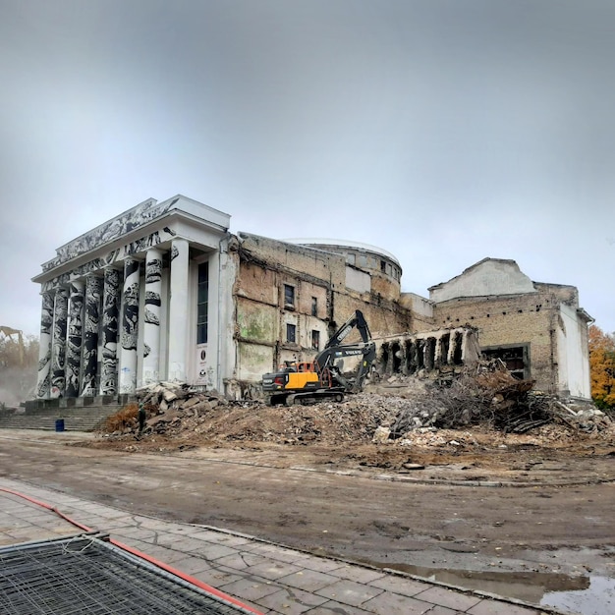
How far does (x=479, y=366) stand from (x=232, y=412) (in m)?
12.0

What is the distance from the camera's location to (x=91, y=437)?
23.7 meters

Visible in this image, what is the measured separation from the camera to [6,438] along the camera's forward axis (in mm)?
25109

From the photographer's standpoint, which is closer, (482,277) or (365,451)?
(365,451)

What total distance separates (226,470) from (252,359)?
72.1 ft

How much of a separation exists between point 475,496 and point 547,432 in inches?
419

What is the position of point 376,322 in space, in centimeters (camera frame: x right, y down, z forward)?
(626, 138, 4634)

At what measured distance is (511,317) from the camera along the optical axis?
4625 centimetres

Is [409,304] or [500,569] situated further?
[409,304]

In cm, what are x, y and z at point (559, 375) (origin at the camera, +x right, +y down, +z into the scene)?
(2077, 563, 4228)

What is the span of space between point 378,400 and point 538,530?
56.7 ft

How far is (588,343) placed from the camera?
54.8m

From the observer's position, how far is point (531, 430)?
17.7 m

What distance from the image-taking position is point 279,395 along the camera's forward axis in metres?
25.4

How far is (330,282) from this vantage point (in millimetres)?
41344

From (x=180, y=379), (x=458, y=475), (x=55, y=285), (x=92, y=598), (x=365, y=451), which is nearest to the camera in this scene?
(x=92, y=598)

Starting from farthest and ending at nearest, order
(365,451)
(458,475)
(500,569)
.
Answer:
(365,451) > (458,475) > (500,569)

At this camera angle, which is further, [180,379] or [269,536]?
[180,379]

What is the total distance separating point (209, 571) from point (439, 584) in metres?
1.97

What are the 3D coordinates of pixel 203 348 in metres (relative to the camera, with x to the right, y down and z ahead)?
(-6.74, 2.65, 33.38)

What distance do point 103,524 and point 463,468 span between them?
321 inches

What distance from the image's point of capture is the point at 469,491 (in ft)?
29.3

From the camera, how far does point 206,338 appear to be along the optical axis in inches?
1321
